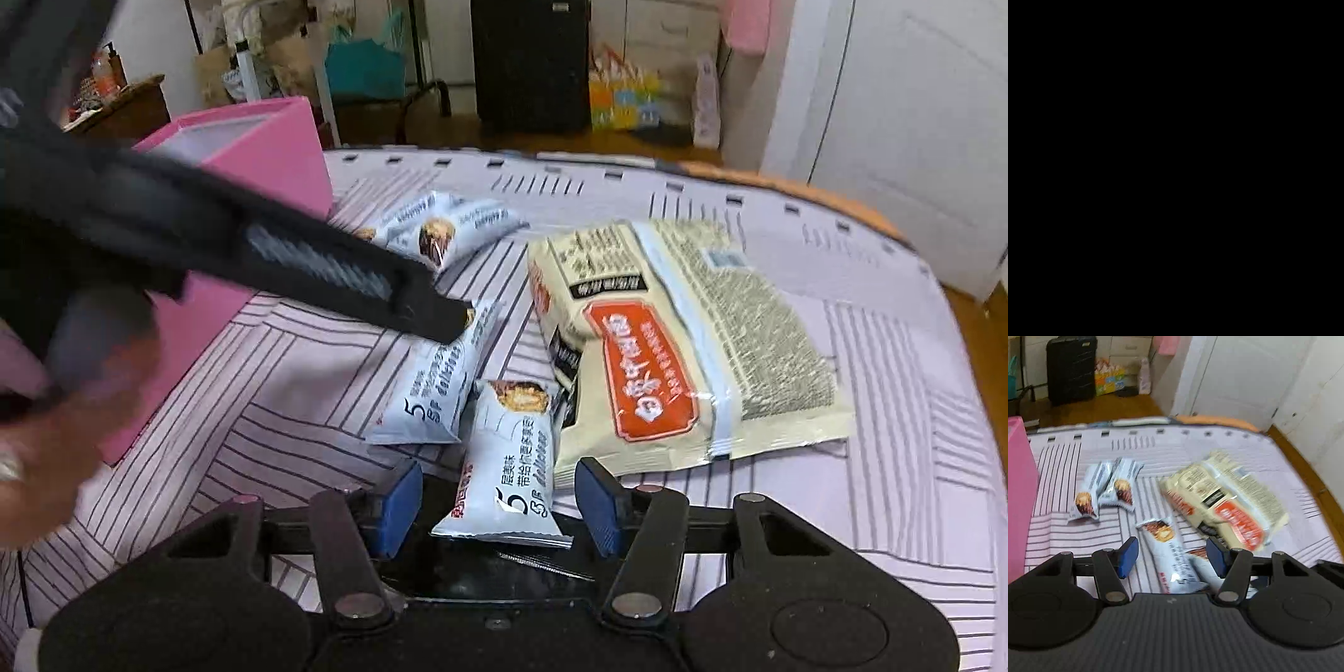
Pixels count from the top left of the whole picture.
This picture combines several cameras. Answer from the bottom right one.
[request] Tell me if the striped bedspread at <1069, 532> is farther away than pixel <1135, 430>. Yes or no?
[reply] No.
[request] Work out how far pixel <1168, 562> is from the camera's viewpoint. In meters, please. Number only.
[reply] 0.196
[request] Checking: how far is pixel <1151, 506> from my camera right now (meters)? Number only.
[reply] 0.261
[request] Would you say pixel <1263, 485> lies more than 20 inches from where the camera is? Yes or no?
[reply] No.
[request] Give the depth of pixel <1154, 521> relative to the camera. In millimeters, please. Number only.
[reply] 232
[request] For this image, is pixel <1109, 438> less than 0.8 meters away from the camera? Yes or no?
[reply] Yes.
